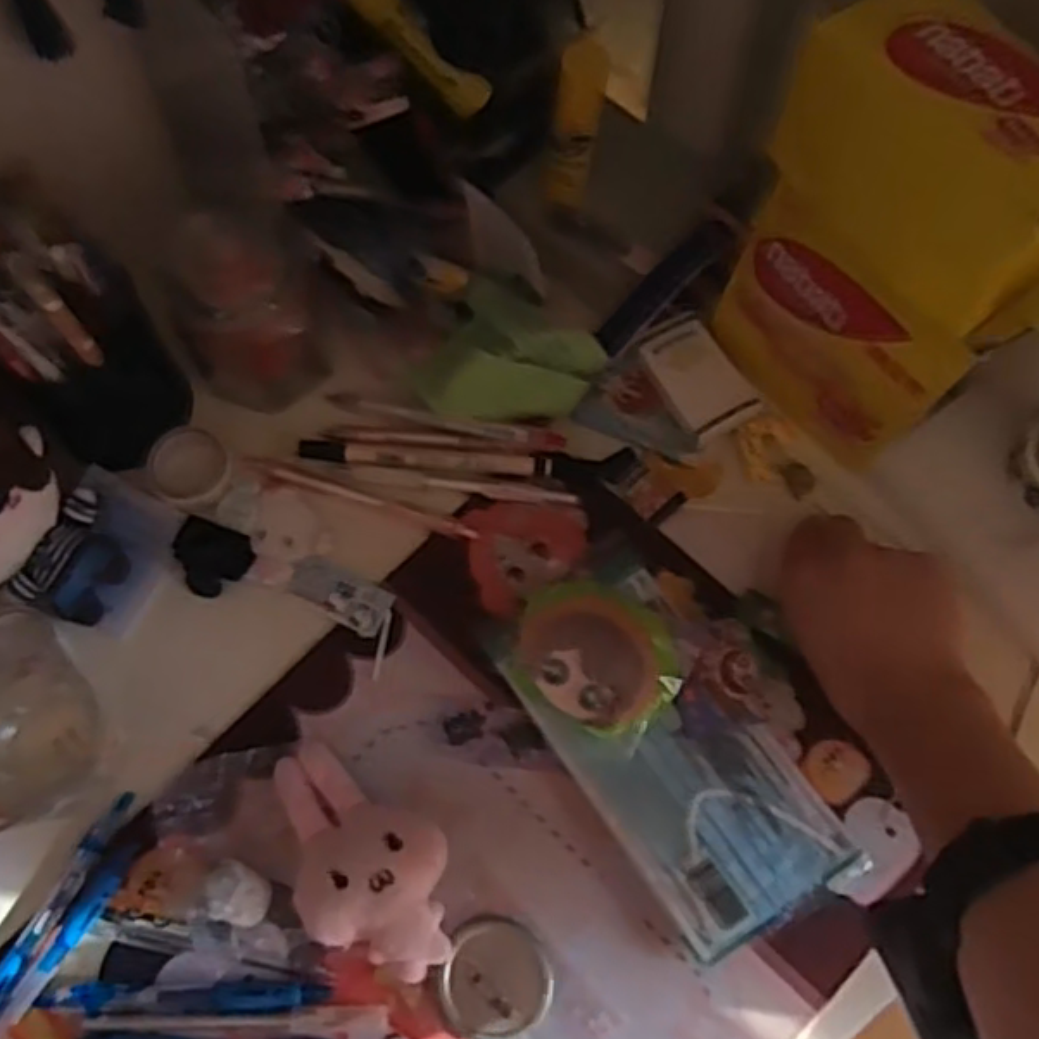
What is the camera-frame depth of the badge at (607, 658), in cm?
51.1
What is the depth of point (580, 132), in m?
0.52
